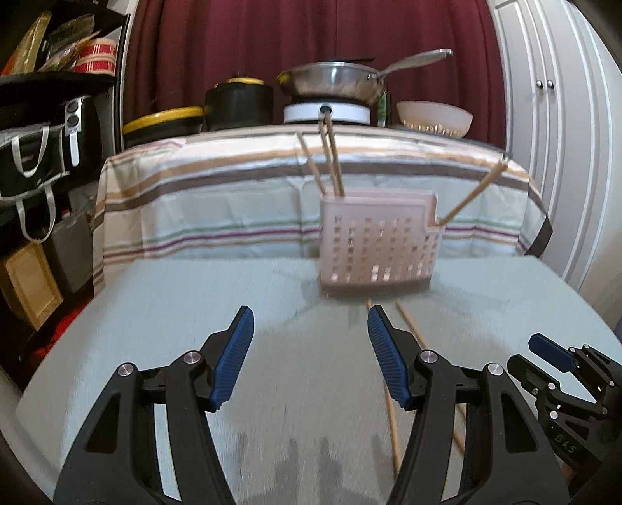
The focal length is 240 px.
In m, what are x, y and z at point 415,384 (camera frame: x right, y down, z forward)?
(0.034, 0.044, 0.065)

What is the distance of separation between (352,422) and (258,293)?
233 mm

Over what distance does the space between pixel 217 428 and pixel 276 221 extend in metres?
0.428

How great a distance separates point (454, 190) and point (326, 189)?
0.348 meters

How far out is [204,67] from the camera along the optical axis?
2.414 ft

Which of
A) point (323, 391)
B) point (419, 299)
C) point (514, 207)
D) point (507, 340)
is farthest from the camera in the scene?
point (514, 207)

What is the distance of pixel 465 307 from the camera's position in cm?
31.0

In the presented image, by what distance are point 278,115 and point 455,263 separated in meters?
0.767

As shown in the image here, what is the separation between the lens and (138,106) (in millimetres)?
732

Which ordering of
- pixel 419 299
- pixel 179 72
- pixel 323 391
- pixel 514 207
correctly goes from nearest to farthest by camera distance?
pixel 323 391 < pixel 419 299 < pixel 514 207 < pixel 179 72

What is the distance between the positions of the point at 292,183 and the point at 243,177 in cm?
10.8

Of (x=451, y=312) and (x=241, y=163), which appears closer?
(x=451, y=312)

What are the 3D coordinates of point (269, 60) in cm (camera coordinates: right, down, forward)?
(-17.9, -82.2, 77.8)

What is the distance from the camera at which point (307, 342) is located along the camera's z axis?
0.271 meters

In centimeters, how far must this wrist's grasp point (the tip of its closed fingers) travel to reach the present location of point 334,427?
13.1

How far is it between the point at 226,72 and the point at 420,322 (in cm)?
113.3

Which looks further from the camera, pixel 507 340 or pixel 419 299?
pixel 419 299

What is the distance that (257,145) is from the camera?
47.8cm

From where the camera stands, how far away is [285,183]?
0.488m

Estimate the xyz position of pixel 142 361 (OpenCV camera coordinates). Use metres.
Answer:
(-0.207, 0.135, 0.216)

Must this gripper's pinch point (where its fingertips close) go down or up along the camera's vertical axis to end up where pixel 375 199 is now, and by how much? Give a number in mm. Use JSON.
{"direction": "up", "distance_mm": 99}

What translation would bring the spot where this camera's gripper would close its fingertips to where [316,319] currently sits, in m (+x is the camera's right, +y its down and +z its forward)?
(0.007, 0.055, 0.176)

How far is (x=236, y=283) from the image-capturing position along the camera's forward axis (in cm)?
37.7

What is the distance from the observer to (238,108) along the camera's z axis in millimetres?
572

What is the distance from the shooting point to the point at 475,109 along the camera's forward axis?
719 millimetres

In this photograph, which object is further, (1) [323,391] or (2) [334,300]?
(2) [334,300]

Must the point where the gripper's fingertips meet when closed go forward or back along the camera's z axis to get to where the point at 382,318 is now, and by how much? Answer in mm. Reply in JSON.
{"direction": "back", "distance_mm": 27}
